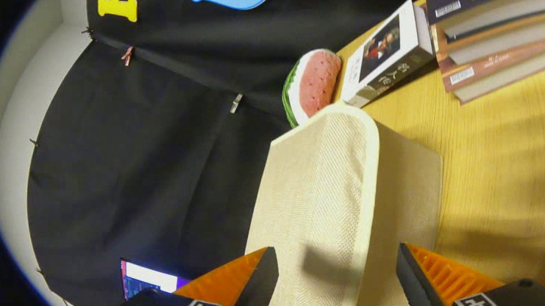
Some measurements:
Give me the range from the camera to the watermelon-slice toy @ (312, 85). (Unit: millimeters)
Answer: About 607 mm.
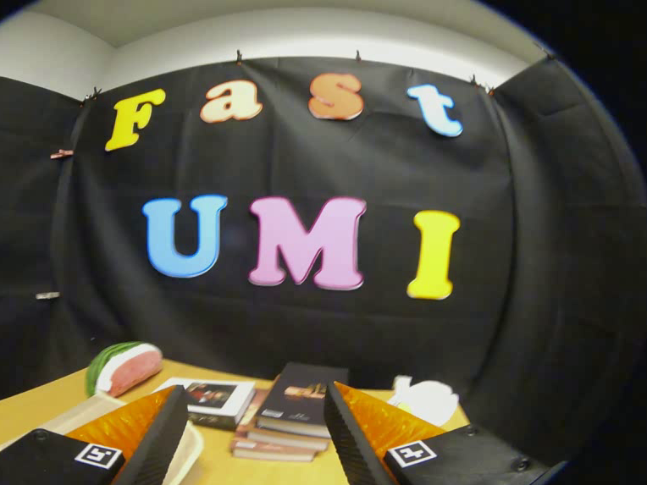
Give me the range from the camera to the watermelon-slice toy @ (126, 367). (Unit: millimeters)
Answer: About 524 mm.
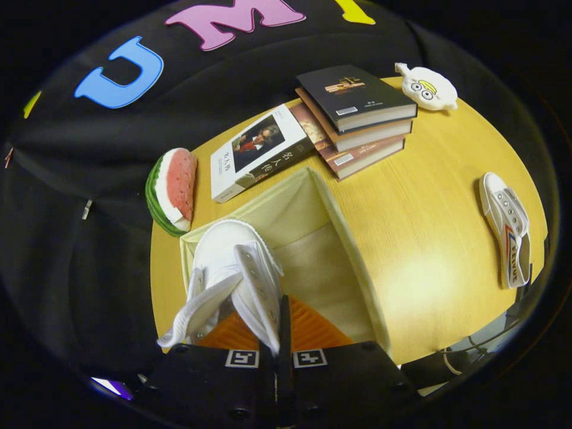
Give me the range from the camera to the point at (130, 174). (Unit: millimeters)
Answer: About 666 mm.
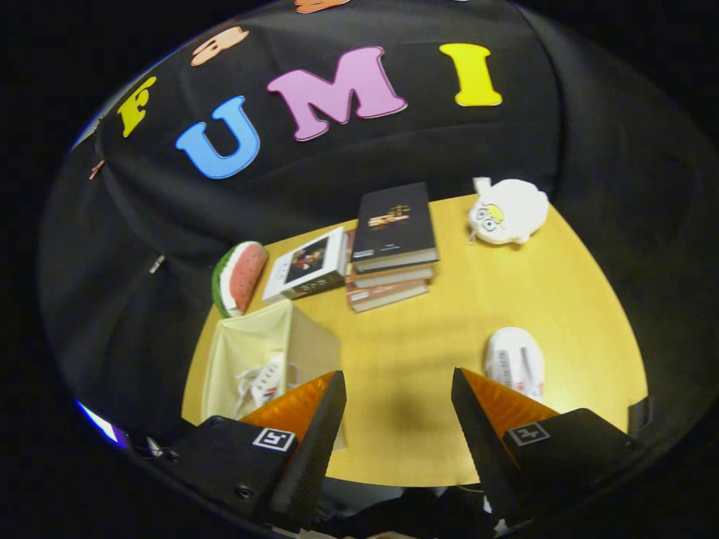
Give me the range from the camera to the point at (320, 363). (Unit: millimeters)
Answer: About 382 mm.
